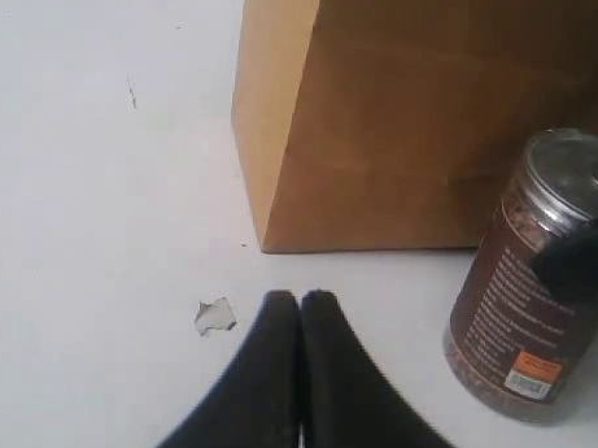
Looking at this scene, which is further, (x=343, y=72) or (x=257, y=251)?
(x=257, y=251)

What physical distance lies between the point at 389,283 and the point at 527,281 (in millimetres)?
111

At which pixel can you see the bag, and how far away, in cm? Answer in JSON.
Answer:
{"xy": [448, 55], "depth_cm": 28.4}

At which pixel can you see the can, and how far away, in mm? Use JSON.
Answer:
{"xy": [527, 274], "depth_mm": 267}

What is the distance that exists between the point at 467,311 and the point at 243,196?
0.530 ft

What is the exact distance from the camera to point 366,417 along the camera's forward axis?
0.078 m

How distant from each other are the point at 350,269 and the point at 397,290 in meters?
0.029

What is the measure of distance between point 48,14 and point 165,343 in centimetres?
37.3

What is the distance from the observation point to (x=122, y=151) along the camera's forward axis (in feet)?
1.371

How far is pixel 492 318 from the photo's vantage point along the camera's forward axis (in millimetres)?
290

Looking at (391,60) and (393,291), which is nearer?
(391,60)

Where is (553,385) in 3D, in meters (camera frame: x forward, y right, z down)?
(0.297, 0.113, 0.071)

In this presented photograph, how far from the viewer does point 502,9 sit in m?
0.272

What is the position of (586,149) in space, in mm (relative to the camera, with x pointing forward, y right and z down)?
(285, 128, -33)

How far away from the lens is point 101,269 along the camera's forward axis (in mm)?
337

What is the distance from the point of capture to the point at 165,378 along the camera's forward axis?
0.973ft

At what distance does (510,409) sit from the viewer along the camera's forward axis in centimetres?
31.1

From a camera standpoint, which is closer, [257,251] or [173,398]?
[173,398]

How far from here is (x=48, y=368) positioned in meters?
0.289
